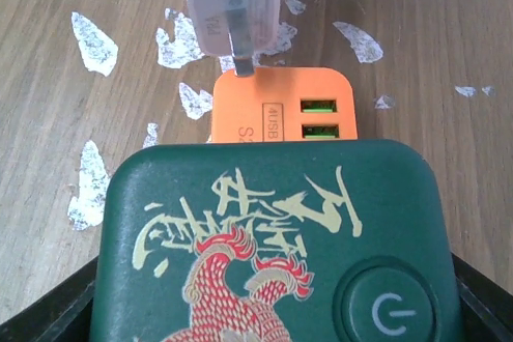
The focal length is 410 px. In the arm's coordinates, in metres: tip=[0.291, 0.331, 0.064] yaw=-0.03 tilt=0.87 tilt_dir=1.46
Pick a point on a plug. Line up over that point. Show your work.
Plug: pixel (283, 104)
Spot straight below the gripper: (276, 261)
Offset right in the picture ≈ 0.005 m
Offset up in the picture ≈ 0.053 m
Picture right, in the arm's axes = (cos(yaw), sin(yaw)) = (cos(-0.03), sin(-0.03)) = (1.000, -0.030)
Picture up, in the arm's axes = (-sin(yaw), cos(yaw)) = (0.030, 1.000)
Move = offset right × picture right + offset up × picture up = 0.005 × (1.000, -0.030) + 0.053 × (0.030, 1.000) = (0.007, 0.053) m
Target = tip + move = (0.291, 0.331) + (0.007, 0.053) = (0.298, 0.384) m
Distance to move = √(0.007² + 0.053²) = 0.053 m
Lined up before moving (within 0.02 m)? 0.053 ≥ 0.02, so no
